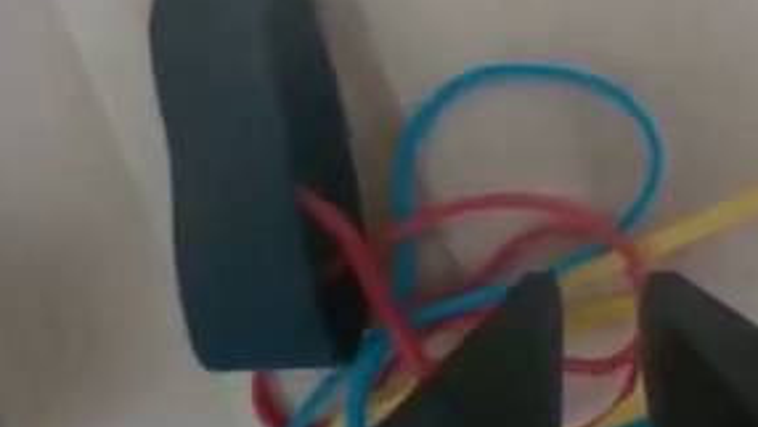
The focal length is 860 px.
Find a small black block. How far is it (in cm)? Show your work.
Pixel: (245, 75)
Endpoints: (174, 174), (347, 153)
Span in pixels = sqrt((347 - 174)^2 + (174 - 153)^2) = 174 px
Actual span ≈ 2.5 cm
Depth = focal length * actual span / span in pixels = 860 * 2.5 / 174 = 12.4 cm
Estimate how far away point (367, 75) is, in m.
0.13
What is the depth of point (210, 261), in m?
0.12
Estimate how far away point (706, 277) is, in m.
0.13
